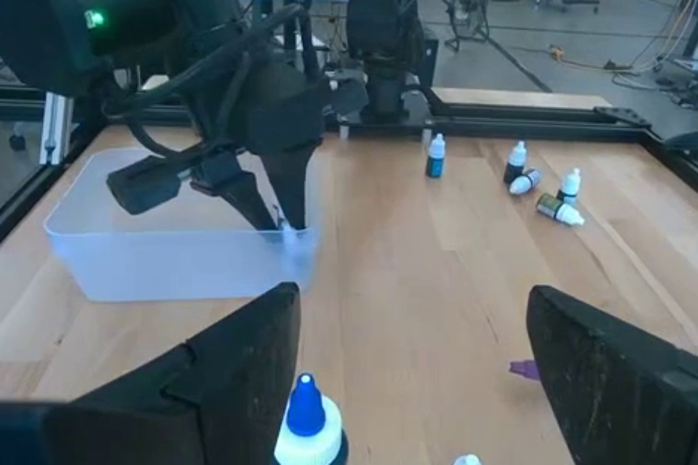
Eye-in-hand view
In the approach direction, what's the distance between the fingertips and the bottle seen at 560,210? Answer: 365 millimetres
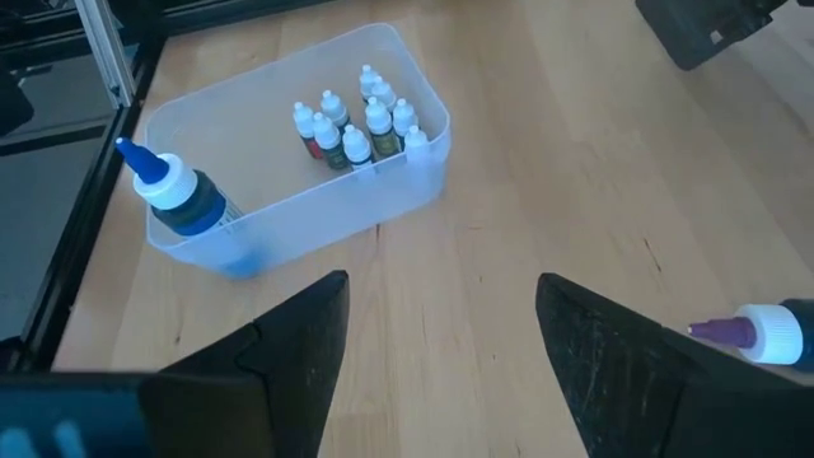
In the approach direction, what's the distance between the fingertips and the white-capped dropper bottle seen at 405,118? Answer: 191 millimetres
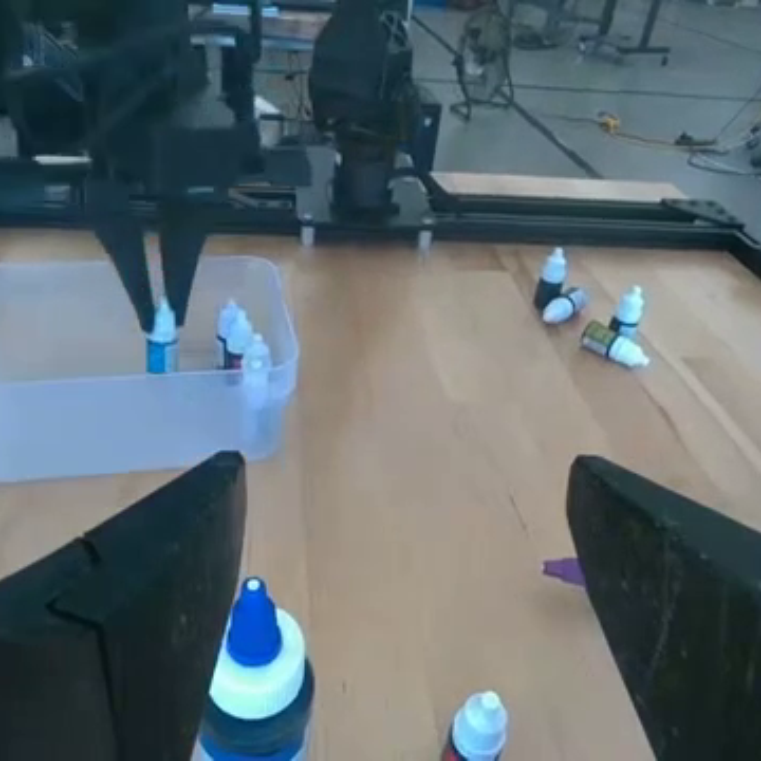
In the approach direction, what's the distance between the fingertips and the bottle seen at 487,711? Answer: 78 millimetres
